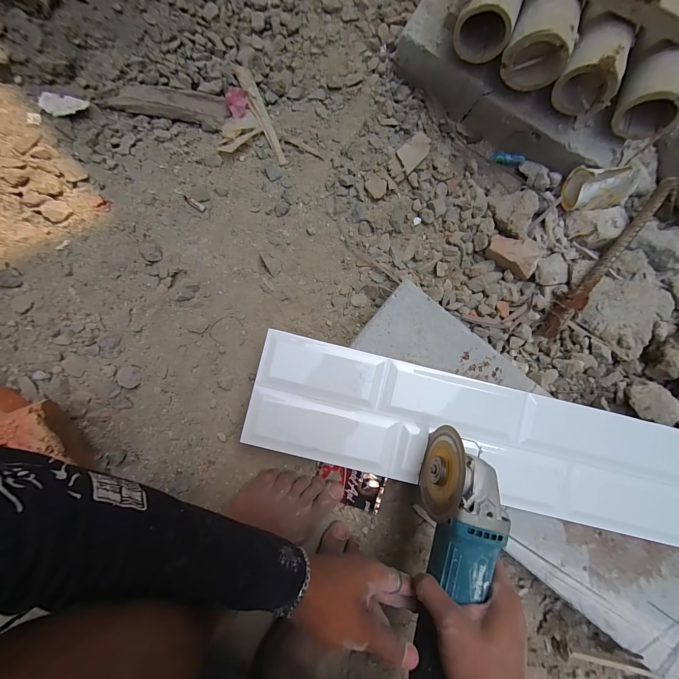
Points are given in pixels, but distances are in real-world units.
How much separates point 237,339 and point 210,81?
16.52 inches

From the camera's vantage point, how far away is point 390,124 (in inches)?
19.93

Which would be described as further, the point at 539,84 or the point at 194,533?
the point at 539,84

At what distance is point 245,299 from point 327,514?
0.341 meters

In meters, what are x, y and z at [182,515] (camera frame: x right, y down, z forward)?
(-0.116, 0.130, 0.226)

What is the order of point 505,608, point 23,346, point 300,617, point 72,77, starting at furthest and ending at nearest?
point 72,77 → point 23,346 → point 505,608 → point 300,617

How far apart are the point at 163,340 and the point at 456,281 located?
1.483ft

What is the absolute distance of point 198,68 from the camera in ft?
1.600

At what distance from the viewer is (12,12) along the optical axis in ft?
1.195

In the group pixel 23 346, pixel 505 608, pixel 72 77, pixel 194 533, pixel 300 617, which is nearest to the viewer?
pixel 194 533

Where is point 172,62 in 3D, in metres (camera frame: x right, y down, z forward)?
(-0.258, -0.427, 0.473)

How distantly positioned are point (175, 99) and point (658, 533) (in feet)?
3.007

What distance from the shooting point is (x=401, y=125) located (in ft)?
1.669

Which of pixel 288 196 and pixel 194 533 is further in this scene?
pixel 288 196

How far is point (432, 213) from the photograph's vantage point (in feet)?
1.650

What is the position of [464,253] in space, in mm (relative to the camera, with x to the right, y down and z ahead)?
(204, -140, 500)

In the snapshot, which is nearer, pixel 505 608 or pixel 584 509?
pixel 505 608

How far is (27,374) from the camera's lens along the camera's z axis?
0.371 m

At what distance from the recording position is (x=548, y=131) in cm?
46.7

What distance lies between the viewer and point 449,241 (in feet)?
1.663

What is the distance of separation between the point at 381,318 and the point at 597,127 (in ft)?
1.460

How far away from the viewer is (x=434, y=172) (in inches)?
20.06

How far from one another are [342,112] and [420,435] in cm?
52.0
